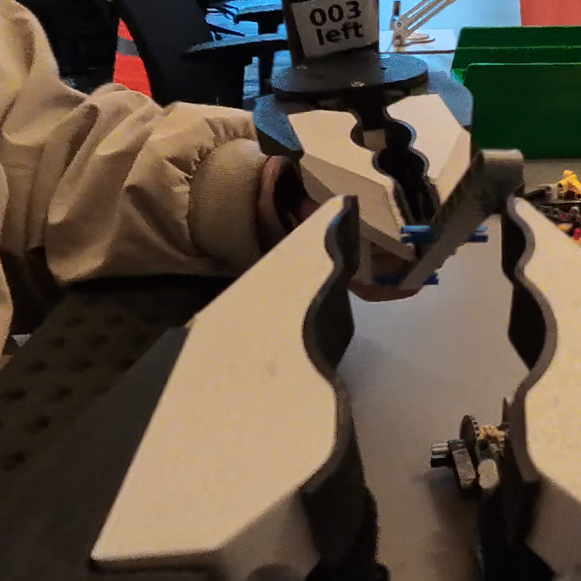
Which one is less deep in the scene, the spot at pixel (447,324) or the spot at pixel (331,160)? -> The spot at pixel (331,160)
Which one is less deep in the scene, the spot at pixel (578,204) or the spot at pixel (540,100)? -> The spot at pixel (578,204)
Which one is less deep in the scene, the spot at pixel (528,132) or the spot at pixel (56,568)? -> The spot at pixel (56,568)
how far away is the spot at pixel (56,568) from the spot at pixel (447,324)
Answer in mm. -> Approx. 327 mm
please estimate depth for the spot at pixel (479,100)
Answer in mm. -> Approx. 555 mm
